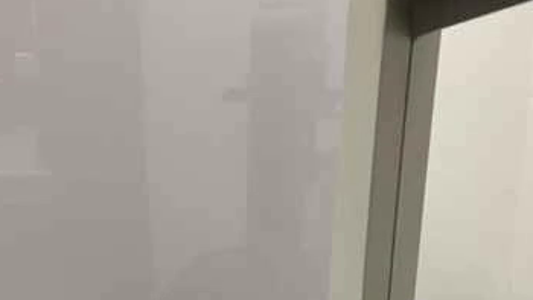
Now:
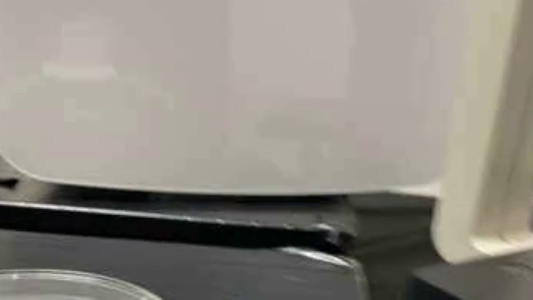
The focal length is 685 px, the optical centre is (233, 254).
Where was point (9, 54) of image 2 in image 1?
out of view
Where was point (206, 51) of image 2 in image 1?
[108, 257]
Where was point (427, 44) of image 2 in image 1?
[304, 237]
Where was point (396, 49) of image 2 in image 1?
[278, 243]
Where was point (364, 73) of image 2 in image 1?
[253, 265]
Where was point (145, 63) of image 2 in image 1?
[52, 273]
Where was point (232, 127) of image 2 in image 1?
out of view
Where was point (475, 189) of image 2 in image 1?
out of view
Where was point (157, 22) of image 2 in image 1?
[61, 237]
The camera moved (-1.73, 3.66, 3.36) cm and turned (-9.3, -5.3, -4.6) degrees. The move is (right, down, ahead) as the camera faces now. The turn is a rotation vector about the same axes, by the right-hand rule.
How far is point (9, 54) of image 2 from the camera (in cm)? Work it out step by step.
In image 1: out of view, so can't triangulate
Estimated depth: about 32.5 cm
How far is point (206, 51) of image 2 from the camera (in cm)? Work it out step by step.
In image 1: (108, 257)
Lens distortion: small
Corrected for the turn = (108, 257) rotated by (9.3, 5.3, 4.6) degrees = (176, 138)
Disparity in y = 138 - 51 = 87 px
Pixels from centre = 138 - 254 = -116 px
Depth = (focal length * move down - pixels from centre * move ahead) / disparity = (685 * 3.66 - (-116) * 3.36) / 87 = (2507.1 - (-389.76)) / 87 = 2896.86 / 87 = 33.3 cm
